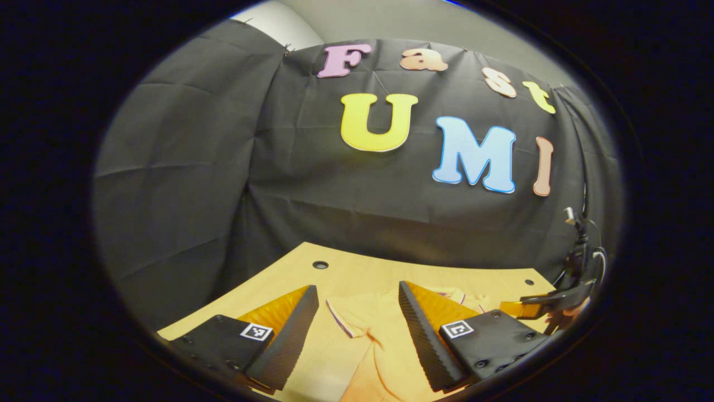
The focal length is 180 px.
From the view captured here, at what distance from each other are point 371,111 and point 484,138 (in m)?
0.528

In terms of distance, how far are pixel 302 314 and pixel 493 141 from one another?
0.873m

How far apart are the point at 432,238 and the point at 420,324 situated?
2.132ft

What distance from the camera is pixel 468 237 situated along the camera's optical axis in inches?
24.64

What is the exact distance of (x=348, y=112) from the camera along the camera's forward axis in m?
0.713

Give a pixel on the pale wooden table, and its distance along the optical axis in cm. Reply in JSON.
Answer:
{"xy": [357, 268], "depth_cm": 60.4}

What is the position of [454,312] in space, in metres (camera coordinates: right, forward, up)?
(0.062, 0.082, -0.078)

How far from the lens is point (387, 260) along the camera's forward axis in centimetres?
68.6

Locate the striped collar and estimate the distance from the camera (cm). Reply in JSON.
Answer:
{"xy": [454, 295], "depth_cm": 42.9}

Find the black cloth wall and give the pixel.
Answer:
(184,184)

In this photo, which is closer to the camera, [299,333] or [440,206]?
[299,333]

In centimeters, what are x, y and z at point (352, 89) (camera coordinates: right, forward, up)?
(-2.2, 70.5, 64.7)

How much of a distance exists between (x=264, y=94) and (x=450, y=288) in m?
1.444

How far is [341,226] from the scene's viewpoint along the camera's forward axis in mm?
760

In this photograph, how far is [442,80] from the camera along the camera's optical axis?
1.981 feet

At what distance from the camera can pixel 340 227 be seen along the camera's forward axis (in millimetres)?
762

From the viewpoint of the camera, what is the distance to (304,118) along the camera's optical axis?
2.510ft

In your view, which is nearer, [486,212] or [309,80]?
[486,212]

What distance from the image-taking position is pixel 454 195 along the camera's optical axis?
2.065 feet

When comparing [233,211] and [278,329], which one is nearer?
[278,329]
